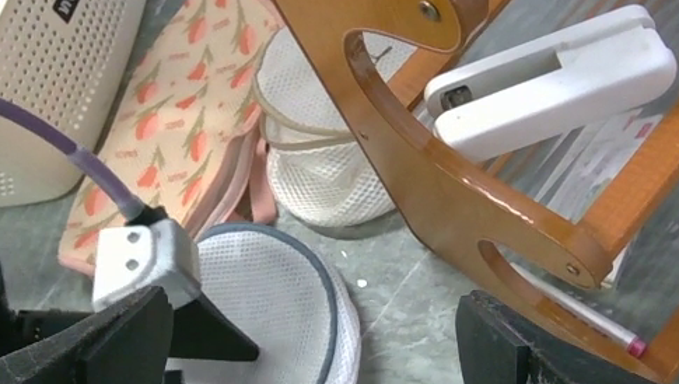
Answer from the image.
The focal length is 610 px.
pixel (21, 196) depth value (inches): 23.7
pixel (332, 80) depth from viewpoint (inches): 11.1
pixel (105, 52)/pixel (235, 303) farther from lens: pixel (105, 52)
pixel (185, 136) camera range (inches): 21.9
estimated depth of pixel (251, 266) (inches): 18.2
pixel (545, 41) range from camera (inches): 11.0
